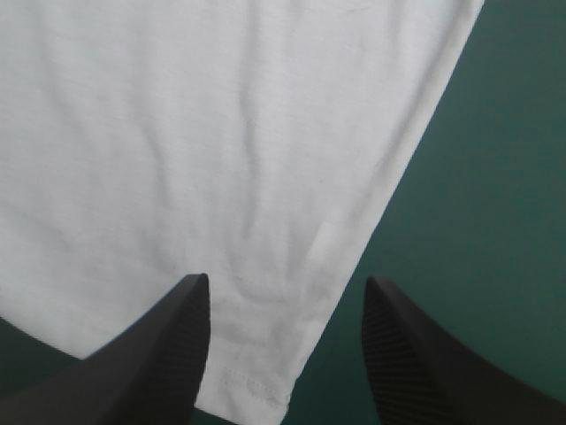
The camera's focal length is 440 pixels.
**What's the range from the camera to the spot at pixel (532, 128)?**
approximately 20.7cm

**By what amount is the spot at pixel (103, 113) deeper than the spot at pixel (144, 362)?**
approximately 12.5cm

**What's the camera's distance to the spot at pixel (275, 373)?**
approximately 21.4cm

**Tell me how far into the scene the spot at pixel (208, 389) sits, measured from the camera.**
approximately 21.3cm

